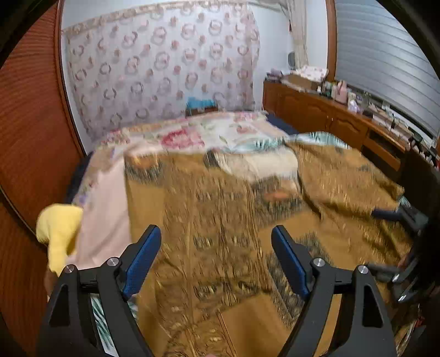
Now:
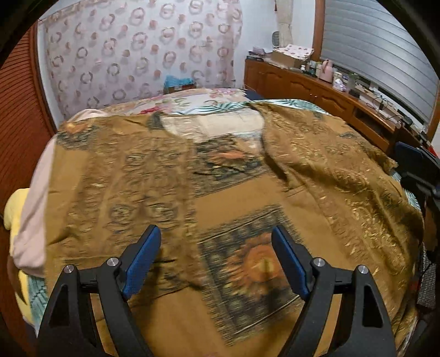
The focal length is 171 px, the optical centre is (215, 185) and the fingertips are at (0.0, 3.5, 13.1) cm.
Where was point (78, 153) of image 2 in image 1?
[153, 189]
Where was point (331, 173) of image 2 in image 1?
[350, 206]
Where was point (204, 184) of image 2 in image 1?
[263, 219]
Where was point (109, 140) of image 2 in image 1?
[177, 177]
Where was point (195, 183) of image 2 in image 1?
[257, 218]
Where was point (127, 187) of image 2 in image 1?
[205, 221]
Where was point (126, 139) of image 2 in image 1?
[192, 177]
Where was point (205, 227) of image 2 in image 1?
[269, 250]
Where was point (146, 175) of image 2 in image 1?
[219, 211]
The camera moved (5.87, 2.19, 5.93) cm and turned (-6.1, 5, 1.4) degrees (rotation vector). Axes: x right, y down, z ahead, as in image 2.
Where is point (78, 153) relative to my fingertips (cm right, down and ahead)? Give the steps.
Same point in image 1: (153, 189)
Lens distortion: too large to triangulate
Depth by eye ≈ 14.8 cm
Right of the camera ≈ -15.9 cm
Down from the camera ≈ -3.6 cm
From the fingertips = (right, down, depth) − fingertips = (-15.9, -3.6, 14.8) − (0.0, 3.5, 13.1) = (-15.9, -7.1, 1.7) cm
Between the fingers? no
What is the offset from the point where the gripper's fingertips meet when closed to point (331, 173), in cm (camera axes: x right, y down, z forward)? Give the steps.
Same point in image 1: (350, 206)
Lens distortion: too large to triangulate
Depth by eye ≈ 17.5 cm
Right of the camera ≈ 14.3 cm
Down from the camera ≈ -1.4 cm
From the fingertips = (right, down, depth) − fingertips = (14.3, -1.4, 17.5) − (0.0, 3.5, 13.1) = (14.3, -4.9, 4.4) cm
Between the fingers? no
